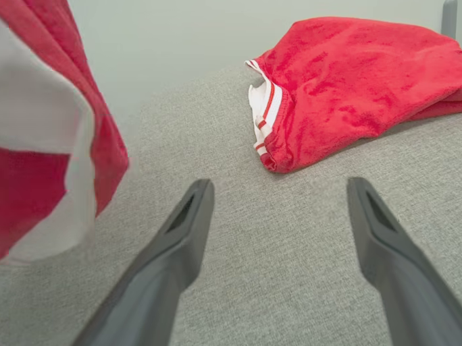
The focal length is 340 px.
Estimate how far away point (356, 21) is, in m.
0.341
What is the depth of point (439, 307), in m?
0.066
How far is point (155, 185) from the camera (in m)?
0.286
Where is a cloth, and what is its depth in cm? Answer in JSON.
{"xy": [363, 75], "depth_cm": 30.2}
